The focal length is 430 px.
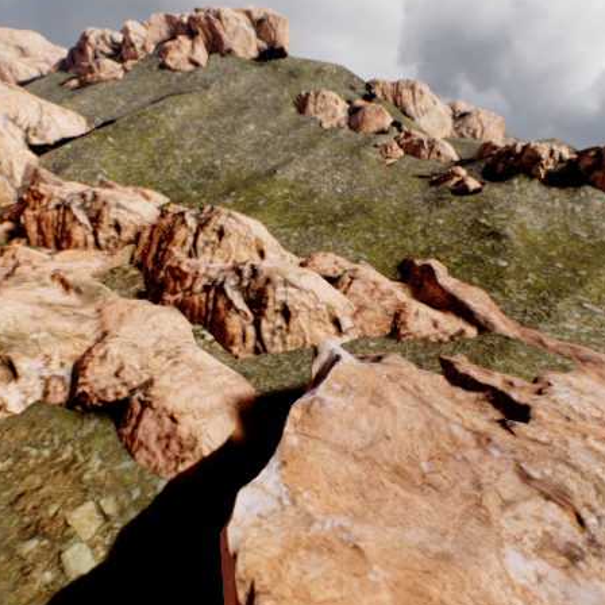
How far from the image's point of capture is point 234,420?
97.0 ft

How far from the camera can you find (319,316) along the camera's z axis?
3945 centimetres

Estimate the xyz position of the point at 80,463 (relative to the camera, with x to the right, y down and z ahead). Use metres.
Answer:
(-13.95, 10.28, 27.72)

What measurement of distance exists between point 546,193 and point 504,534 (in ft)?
211

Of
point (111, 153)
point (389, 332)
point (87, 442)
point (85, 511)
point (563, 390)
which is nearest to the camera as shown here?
point (85, 511)

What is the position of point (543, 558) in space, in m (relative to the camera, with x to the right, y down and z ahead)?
(8.83, 9.37, 14.61)

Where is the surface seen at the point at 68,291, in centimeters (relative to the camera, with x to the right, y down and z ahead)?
(-2363, -99, 4593)

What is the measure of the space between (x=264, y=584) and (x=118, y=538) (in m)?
14.4

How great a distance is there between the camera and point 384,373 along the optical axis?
2539 centimetres

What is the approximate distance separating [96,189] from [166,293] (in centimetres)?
2533

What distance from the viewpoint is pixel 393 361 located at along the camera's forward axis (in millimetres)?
27380

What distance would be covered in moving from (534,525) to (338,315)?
26.7 metres

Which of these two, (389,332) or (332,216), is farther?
(332,216)

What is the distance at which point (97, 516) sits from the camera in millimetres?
24221

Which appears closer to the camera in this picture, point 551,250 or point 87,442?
point 87,442

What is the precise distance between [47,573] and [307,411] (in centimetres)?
1497

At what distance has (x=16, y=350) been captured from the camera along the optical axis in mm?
33962

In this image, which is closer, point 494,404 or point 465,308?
point 494,404

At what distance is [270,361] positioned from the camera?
3726 cm

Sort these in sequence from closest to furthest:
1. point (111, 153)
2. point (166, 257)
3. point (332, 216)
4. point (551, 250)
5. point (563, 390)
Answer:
point (563, 390), point (166, 257), point (551, 250), point (332, 216), point (111, 153)

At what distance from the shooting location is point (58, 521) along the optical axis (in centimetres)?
2404

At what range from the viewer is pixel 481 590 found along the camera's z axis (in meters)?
12.8

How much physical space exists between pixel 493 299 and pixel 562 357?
11.1 metres
